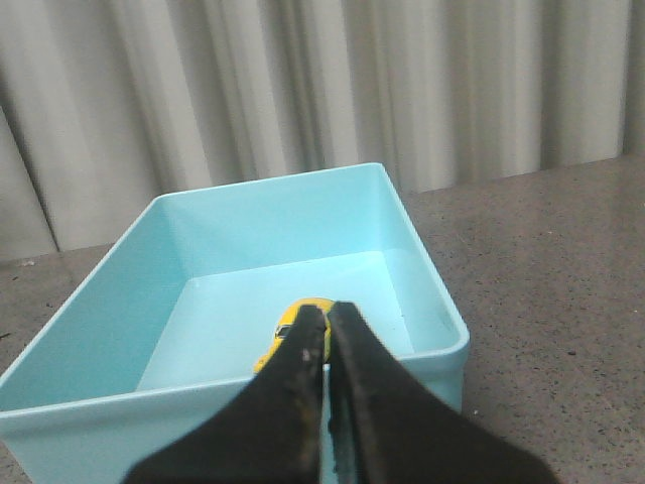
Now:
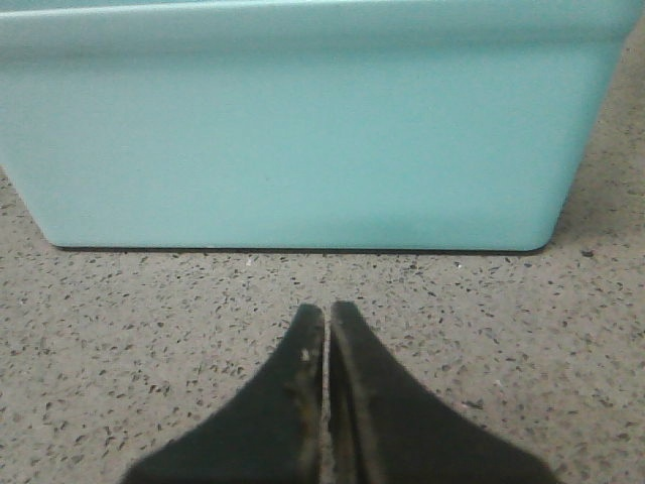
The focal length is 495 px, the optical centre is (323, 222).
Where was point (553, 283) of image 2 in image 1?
out of view
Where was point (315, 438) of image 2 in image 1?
on the gripper
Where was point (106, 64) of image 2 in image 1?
[116, 430]
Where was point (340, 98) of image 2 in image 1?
hidden
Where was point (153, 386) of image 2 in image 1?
out of view
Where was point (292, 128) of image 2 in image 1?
hidden
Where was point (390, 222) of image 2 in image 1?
out of view
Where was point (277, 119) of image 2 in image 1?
hidden
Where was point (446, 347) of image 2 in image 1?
out of view
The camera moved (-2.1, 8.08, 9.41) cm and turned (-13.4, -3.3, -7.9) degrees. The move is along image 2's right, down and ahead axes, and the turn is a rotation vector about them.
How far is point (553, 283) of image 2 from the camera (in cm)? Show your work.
Match in image 1: out of view, so can't triangulate
Estimated depth ~ 20.2 cm
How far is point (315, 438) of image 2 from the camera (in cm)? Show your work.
Match in image 1: it moves with the camera, so can't triangulate
Estimated depth ~ 6.1 cm
